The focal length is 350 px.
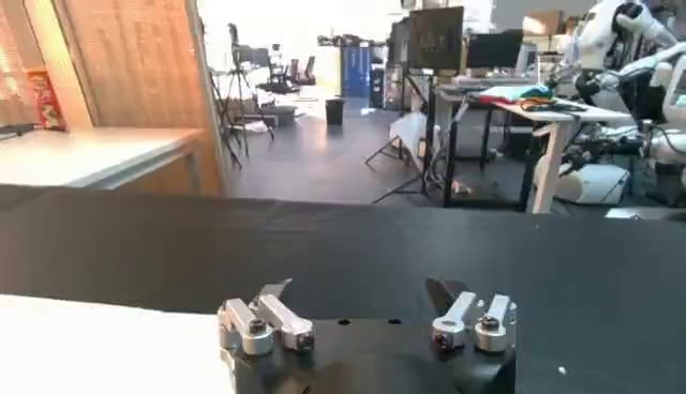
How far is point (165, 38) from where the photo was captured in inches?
52.89

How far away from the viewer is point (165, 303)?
38.0 centimetres

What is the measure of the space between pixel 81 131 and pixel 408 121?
8.815ft

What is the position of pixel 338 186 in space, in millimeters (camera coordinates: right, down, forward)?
(-62, -121, 2955)

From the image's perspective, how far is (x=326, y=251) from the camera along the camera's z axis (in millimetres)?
472

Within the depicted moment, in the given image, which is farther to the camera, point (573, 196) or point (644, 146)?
point (573, 196)

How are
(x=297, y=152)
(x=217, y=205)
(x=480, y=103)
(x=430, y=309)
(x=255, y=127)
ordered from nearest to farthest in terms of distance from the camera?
(x=430, y=309)
(x=217, y=205)
(x=480, y=103)
(x=297, y=152)
(x=255, y=127)

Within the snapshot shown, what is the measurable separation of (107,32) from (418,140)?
253.9cm

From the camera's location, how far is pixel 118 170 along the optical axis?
2.858 ft

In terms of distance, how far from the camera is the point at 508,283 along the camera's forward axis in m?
0.399

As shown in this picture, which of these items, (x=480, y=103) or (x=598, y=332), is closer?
(x=598, y=332)

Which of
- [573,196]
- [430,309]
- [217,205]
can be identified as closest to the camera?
[430,309]

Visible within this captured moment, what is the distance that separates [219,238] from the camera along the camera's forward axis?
513 mm

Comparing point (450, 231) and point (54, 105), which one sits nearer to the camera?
point (450, 231)

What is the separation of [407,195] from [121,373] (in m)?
2.480

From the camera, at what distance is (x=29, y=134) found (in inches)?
47.47

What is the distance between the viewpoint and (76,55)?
52.75 inches

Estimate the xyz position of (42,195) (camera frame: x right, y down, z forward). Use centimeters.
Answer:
(-59.3, -1.1, 67.5)

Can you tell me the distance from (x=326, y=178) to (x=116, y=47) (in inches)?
78.90

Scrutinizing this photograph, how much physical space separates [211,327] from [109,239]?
300 mm

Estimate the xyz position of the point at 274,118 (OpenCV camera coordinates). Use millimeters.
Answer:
(-1085, -1274, 5367)

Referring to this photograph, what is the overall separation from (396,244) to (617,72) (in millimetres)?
2513

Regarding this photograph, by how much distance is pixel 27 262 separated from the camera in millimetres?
458
